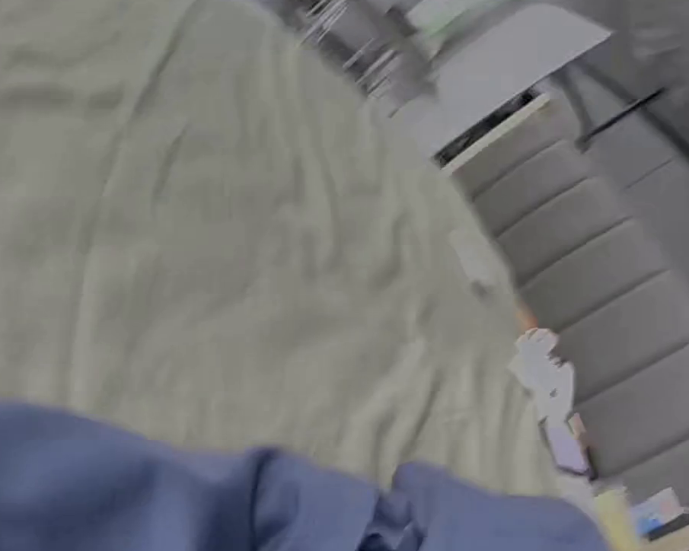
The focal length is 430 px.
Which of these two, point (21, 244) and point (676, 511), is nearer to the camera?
point (21, 244)

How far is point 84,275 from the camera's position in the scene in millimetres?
190

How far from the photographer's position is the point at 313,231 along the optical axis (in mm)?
417

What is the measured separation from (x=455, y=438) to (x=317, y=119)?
55.3cm

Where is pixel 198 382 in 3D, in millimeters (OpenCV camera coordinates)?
(-73, 50, 203)

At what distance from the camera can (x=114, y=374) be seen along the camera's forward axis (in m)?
0.169

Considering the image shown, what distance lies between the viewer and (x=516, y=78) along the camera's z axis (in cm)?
254.8

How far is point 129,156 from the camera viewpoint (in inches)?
10.86

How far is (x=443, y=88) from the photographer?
10.040ft

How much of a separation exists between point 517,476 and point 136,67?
0.580 meters

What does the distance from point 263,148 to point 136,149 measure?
0.187m

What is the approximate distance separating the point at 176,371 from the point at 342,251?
0.876ft

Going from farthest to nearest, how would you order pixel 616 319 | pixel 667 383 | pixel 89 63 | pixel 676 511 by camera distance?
pixel 616 319 → pixel 667 383 → pixel 676 511 → pixel 89 63

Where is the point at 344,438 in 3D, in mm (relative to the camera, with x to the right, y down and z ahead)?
(-1, 102, 259)

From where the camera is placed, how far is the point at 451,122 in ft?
9.107

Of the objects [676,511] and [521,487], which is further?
[676,511]

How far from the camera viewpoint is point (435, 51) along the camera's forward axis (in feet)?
11.446

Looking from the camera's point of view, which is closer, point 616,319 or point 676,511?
point 676,511

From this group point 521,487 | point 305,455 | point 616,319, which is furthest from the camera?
point 616,319

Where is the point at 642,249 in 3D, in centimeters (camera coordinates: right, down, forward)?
(62.4, -9.3, 78.8)

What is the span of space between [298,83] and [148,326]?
68.9cm

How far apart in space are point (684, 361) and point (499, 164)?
696 mm

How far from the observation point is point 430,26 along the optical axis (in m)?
3.535
